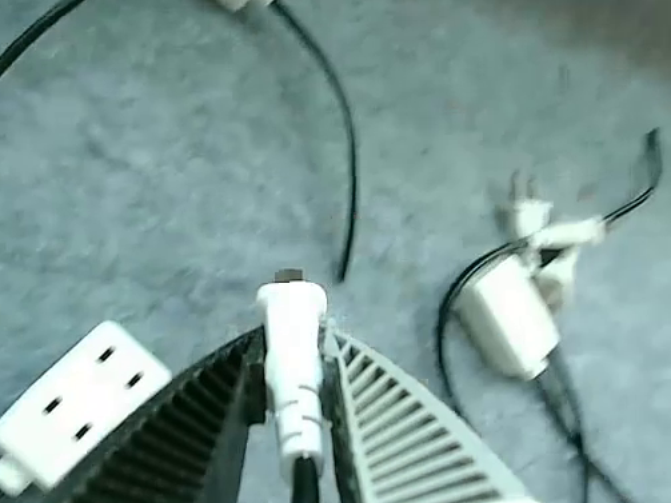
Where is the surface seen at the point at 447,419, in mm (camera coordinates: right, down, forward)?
(18, 27, 99)

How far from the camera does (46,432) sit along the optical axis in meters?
0.172

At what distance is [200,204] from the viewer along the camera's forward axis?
0.231 meters

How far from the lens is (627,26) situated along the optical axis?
1.303 feet

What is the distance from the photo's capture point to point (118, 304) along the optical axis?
0.684 feet

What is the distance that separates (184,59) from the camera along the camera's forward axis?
0.243 meters

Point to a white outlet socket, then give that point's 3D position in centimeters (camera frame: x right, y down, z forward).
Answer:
[78,402], at (-7.7, 4.5, 17.8)

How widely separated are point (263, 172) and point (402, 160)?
0.072 meters

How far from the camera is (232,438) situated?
0.331 feet

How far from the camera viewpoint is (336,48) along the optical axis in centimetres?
28.2

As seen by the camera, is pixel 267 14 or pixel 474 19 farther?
pixel 474 19

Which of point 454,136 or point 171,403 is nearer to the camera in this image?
point 171,403

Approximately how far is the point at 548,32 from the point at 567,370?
194mm

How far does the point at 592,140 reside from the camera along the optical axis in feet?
1.162

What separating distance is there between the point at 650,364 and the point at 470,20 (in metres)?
0.209

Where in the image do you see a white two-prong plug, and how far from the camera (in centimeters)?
[291,368], 11.6 centimeters

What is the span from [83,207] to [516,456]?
0.213 metres

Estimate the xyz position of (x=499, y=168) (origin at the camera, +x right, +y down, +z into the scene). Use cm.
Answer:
(8.4, -4.2, 31.3)
